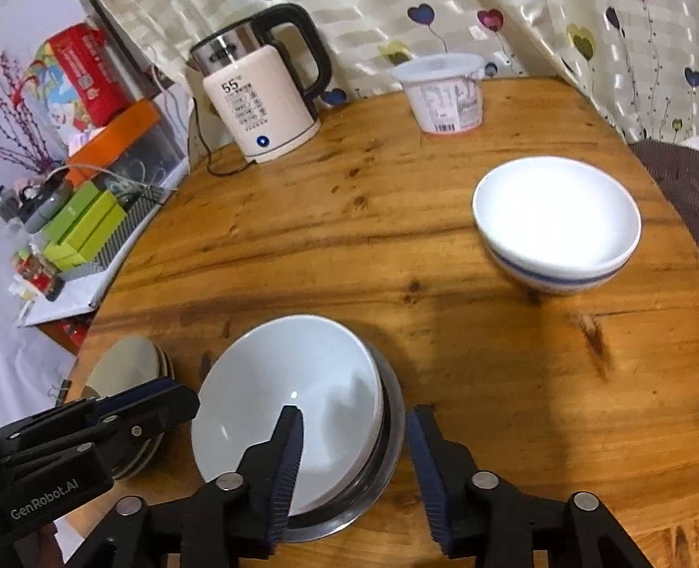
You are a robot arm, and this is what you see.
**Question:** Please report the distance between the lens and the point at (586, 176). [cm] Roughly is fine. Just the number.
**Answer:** 19

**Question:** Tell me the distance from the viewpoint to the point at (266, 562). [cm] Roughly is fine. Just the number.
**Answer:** 16

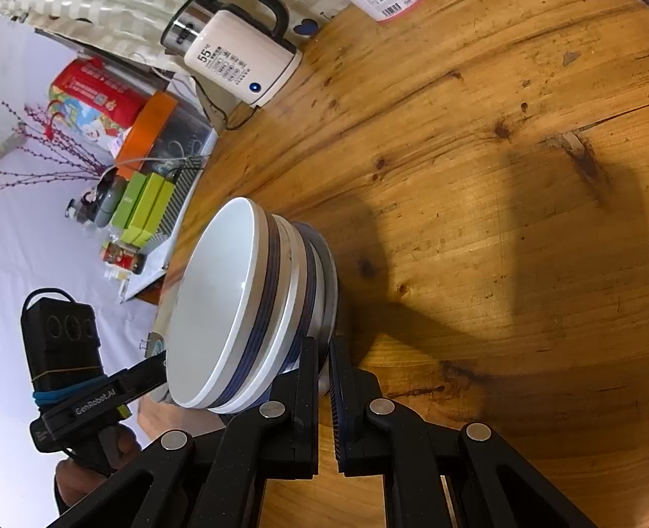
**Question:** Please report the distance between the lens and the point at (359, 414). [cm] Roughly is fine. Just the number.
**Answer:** 7

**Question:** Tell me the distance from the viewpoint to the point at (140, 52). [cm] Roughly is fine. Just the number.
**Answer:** 50

